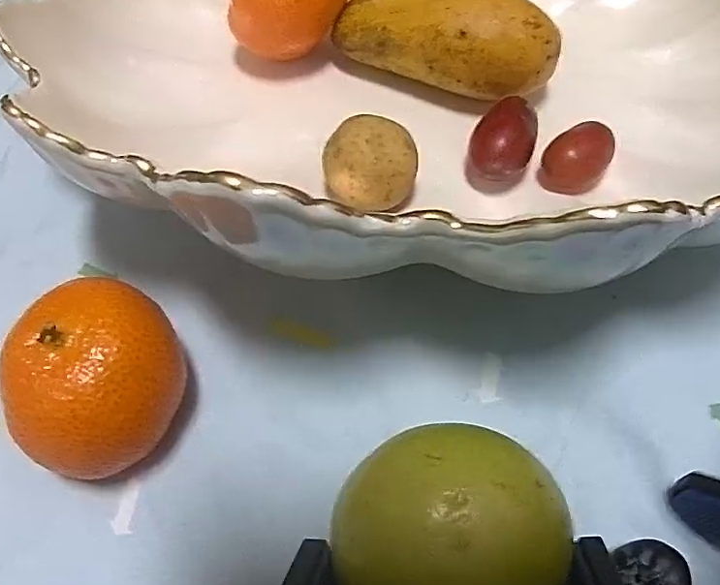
**Question:** Where along the depth axis is the spot at 131,571, counting from the camera?
(A) 0.06 metres
(B) 0.12 metres
**Answer:** B

**Question:** Where along the depth axis is the spot at 530,532, counting from the camera?
(A) 0.09 metres
(B) 0.13 metres
(C) 0.06 metres
**Answer:** A

**Question:** Where along the depth axis is the spot at 667,19, counting from the camera?
(A) 0.02 metres
(B) 0.05 metres
(C) 0.10 metres
(D) 0.22 metres
**Answer:** D

**Question:** Where along the depth axis is the spot at 384,274, counting from the camera?
(A) 0.17 metres
(B) 0.33 metres
**Answer:** A

**Question:** Where along the depth axis is the spot at 37,252, counting from the camera?
(A) 0.09 metres
(B) 0.04 metres
(C) 0.17 metres
**Answer:** C

**Question:** Where along the depth axis is the spot at 527,305, counting from the camera?
(A) 0.08 metres
(B) 0.04 metres
(C) 0.30 metres
(D) 0.16 metres
**Answer:** D

**Question:** Kindly provide the distance between the spot at 131,571 and the spot at 527,305.
(A) 0.12 metres
(B) 0.22 metres
**Answer:** A

